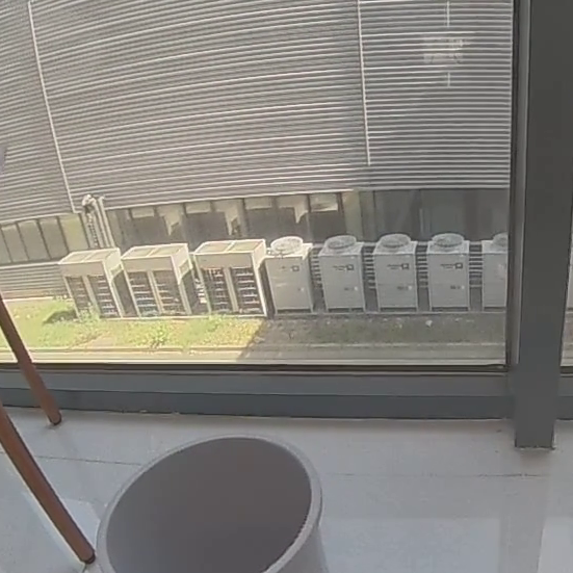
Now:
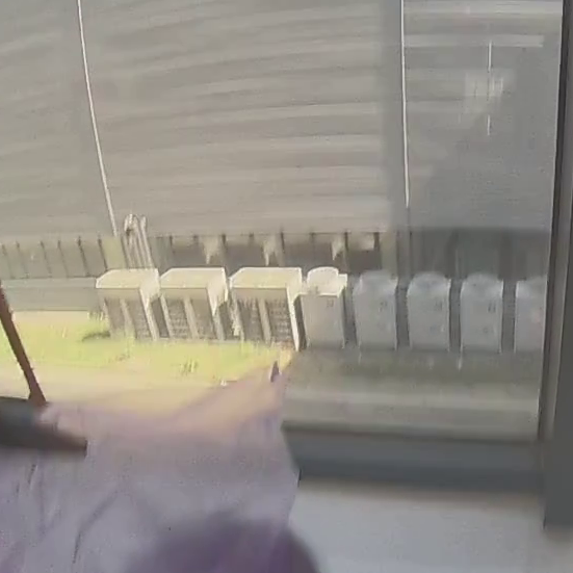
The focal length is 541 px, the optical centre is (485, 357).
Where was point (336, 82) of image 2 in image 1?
[297, 35]
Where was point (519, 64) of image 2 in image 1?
[478, 22]
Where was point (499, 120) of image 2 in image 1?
[459, 78]
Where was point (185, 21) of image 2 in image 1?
out of view
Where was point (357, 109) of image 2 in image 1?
[318, 59]
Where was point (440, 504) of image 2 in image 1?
[413, 434]
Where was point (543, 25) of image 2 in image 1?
out of view
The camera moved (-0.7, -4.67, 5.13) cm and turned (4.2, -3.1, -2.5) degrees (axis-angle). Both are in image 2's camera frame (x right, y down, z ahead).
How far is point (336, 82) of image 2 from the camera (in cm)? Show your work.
In image 1: (297, 35)
Lens distortion: too large to triangulate
Depth: about 70.1 cm
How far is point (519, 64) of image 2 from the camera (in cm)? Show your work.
In image 1: (478, 22)
Lens distortion: too large to triangulate
Depth: about 67.1 cm
